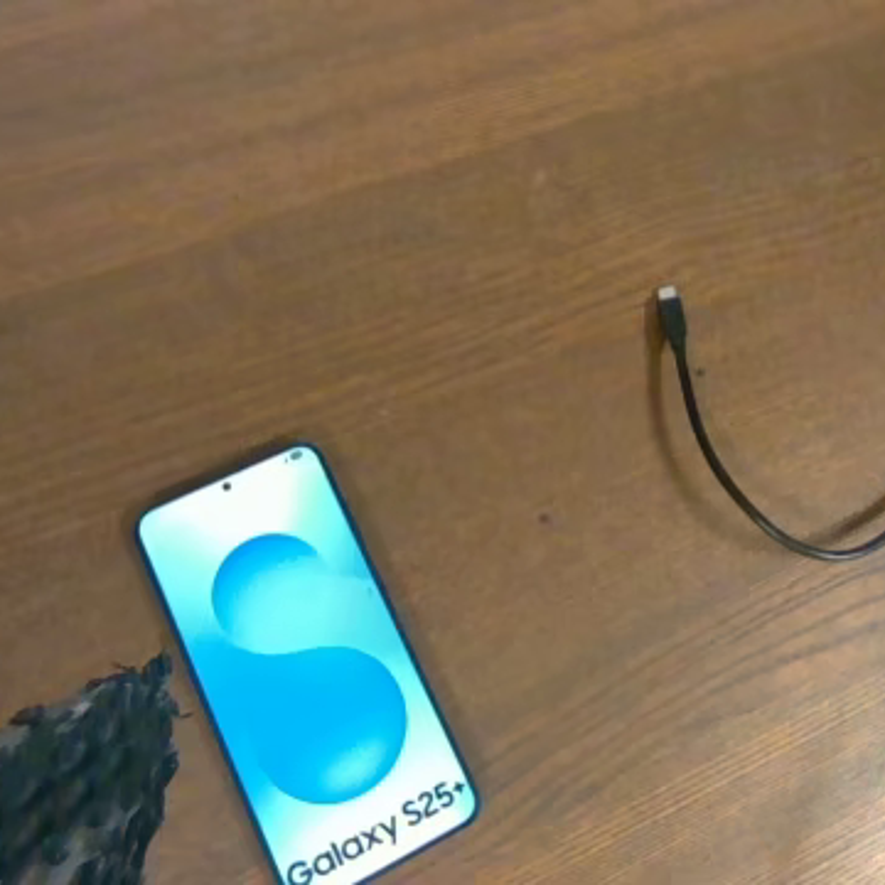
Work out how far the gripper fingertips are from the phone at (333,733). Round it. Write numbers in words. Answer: Twenty-three centimetres.
